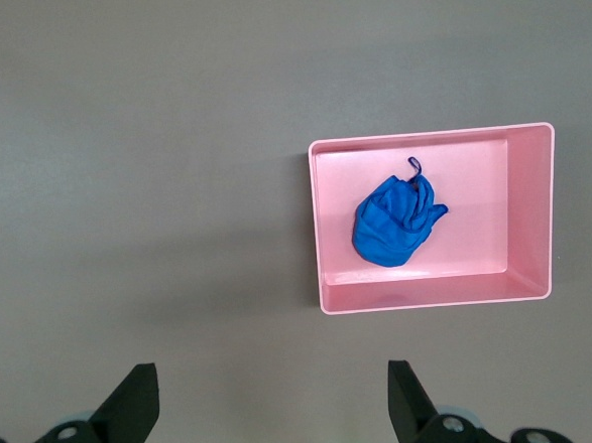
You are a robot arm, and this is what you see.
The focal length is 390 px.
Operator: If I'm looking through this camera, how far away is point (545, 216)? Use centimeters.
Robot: 53.0 centimeters
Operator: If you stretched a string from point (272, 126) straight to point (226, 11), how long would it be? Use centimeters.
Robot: 18.3 centimeters
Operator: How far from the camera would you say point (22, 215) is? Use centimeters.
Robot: 64.5 centimeters
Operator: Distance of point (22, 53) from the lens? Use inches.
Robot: 23.9 inches
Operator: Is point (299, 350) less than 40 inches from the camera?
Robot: yes
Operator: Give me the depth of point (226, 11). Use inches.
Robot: 23.2 inches
